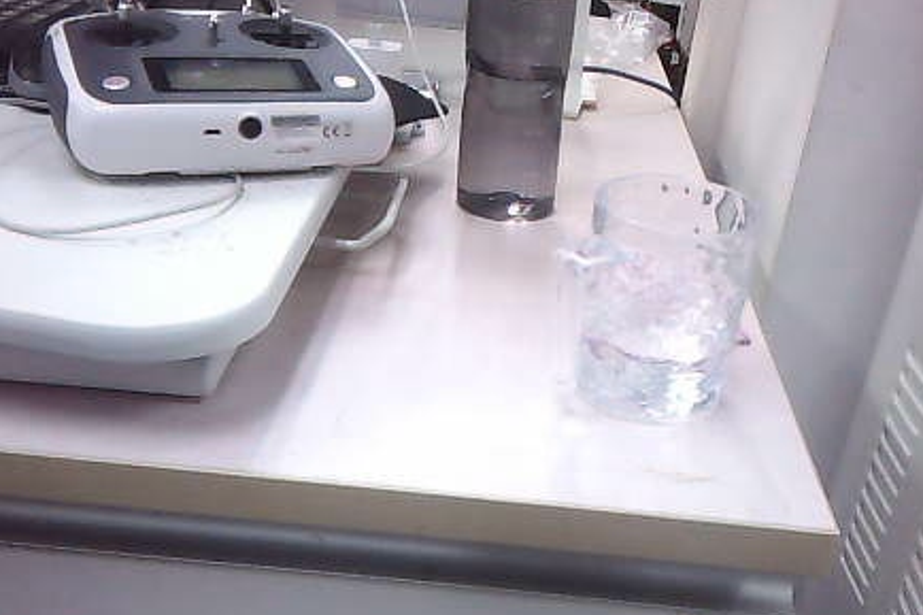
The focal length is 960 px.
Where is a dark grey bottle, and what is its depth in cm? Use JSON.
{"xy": [526, 62], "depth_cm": 61.9}
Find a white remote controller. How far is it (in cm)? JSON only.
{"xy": [220, 84], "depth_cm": 50.5}
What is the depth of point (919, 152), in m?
0.61
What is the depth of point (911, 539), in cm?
58.2
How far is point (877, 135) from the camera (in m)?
0.61
